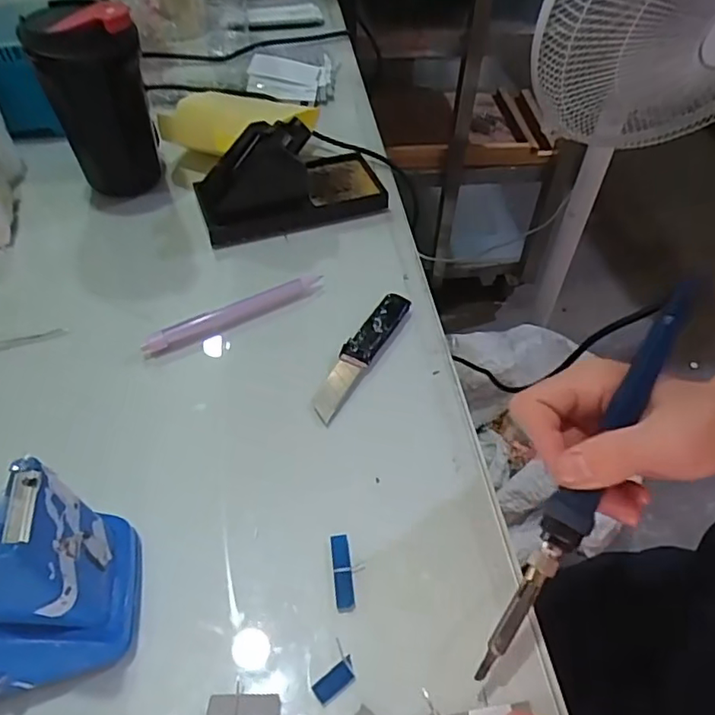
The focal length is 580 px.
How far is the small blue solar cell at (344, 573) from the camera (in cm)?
30.6
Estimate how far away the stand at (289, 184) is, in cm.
49.6
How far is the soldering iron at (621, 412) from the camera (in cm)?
27.2
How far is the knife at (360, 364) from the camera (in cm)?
40.2
